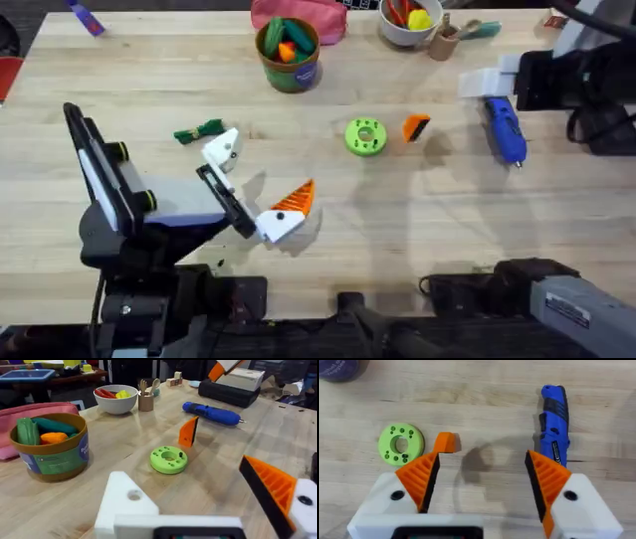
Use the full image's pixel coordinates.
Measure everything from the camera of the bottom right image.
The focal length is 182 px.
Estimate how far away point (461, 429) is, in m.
0.382
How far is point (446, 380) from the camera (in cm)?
38.8
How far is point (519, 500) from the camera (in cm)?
37.0
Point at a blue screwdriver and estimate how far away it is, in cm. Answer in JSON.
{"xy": [554, 417], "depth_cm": 33.7}
